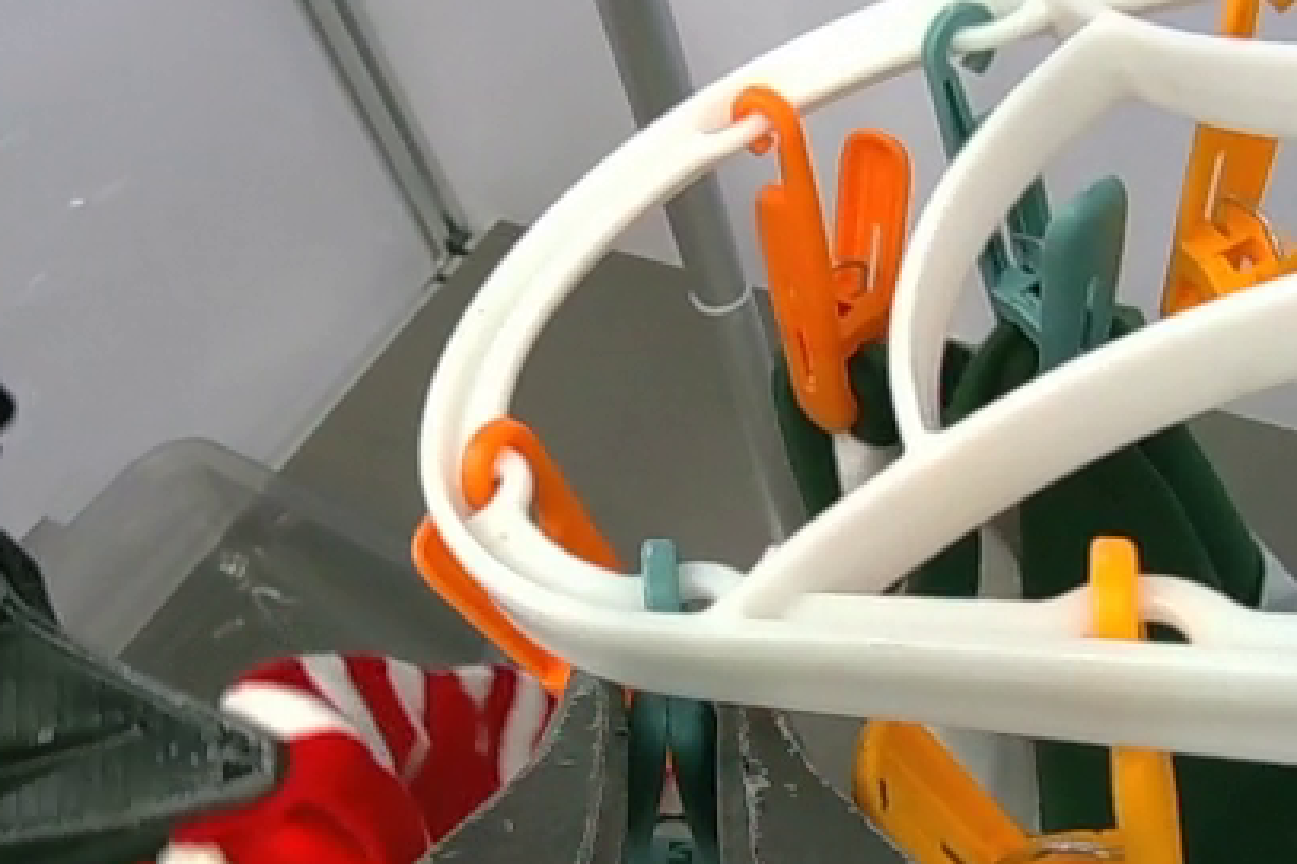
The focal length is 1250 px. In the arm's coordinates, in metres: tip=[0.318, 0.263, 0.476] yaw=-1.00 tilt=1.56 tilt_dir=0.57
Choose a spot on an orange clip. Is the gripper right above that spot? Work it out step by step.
Orange clip: pixel (833, 285)
Where the gripper would land: (685, 690)
Error right in the picture ~ 0.021 m
Error up in the picture ~ 0.072 m
Picture right, in the arm's axes = (cos(yaw), sin(yaw)) = (cos(-1.00), sin(-1.00)) = (0.540, -0.841)
Picture up, in the arm's axes = (-sin(yaw), cos(yaw)) = (0.841, 0.540)
Move = error right * picture right + error up * picture up = 0.021 * (0.540, -0.841) + 0.072 * (0.841, 0.540) = (0.072, 0.021) m
Target = tip + move = (0.318, 0.263) + (0.072, 0.021) = (0.390, 0.284) m
Distance to move = sqrt(0.072**2 + 0.021**2) = 0.075 m
Lined up (within 0.02 m)? 0.075 >= 0.02, so no
